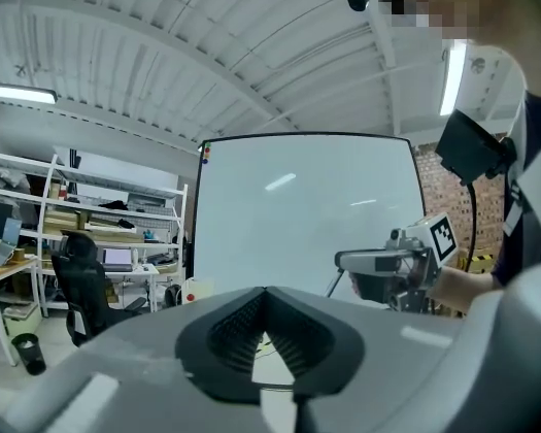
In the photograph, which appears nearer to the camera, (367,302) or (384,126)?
(367,302)

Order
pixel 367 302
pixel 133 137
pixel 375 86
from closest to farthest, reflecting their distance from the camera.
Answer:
pixel 367 302, pixel 375 86, pixel 133 137

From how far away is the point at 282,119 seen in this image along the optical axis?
1.944m

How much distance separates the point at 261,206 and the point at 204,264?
0.375 metres

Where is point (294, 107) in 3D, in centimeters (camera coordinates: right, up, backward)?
(30.3, 130.0, -162.4)

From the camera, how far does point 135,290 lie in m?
1.648

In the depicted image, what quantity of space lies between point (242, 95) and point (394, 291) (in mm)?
1889

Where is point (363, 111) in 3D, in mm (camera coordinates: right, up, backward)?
(1327, 1440, -1762)

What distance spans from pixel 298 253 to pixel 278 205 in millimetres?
218

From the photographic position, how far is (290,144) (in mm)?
706

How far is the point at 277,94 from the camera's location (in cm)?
156.8

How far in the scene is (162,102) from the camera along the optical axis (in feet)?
4.740

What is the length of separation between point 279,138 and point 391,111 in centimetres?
210.1

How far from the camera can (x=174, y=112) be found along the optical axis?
167.0 centimetres

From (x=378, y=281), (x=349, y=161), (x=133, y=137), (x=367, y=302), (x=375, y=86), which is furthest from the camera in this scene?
(x=133, y=137)

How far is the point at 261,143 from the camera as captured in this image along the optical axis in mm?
719

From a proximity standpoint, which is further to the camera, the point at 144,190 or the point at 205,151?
the point at 144,190

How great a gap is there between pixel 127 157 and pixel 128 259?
6.065 ft

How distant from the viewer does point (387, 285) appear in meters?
0.207

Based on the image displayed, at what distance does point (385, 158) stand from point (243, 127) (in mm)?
2080

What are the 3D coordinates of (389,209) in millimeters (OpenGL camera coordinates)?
(543, 25, -628)

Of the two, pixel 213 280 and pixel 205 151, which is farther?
pixel 205 151

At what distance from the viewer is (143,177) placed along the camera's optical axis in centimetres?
335.8
